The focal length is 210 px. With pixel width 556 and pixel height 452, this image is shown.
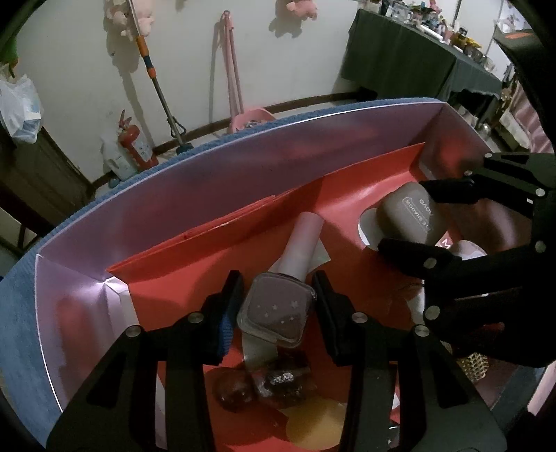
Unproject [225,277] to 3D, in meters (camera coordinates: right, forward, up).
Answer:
(-0.032, 0.126, -0.035)

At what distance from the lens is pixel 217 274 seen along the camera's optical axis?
0.417 ft

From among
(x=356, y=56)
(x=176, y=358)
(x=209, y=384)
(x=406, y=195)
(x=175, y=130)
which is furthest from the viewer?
(x=356, y=56)

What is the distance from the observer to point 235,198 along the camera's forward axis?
113mm

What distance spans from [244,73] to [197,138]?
474mm

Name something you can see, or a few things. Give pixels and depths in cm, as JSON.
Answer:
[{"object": "pale pink cap", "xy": [304, 240], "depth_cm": 12.0}, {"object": "case", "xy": [410, 216], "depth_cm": 12.0}, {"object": "red insert", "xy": [195, 268], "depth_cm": 12.8}, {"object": "mauve square nail polish bottle", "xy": [275, 309], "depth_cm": 9.7}]

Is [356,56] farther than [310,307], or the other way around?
[356,56]

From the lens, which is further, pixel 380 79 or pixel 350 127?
pixel 380 79

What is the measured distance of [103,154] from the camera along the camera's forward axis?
862 mm

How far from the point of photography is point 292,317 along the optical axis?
0.308 ft

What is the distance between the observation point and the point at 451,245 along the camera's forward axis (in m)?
0.118

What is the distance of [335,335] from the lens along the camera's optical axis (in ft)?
0.235

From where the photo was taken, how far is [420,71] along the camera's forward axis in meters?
0.649

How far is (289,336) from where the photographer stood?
88 mm

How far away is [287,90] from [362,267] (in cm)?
131.3

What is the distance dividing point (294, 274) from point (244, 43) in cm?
113.3

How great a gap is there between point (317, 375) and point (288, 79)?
135.1 centimetres

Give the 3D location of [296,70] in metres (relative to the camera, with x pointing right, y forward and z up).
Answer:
(0.122, 1.031, 0.890)
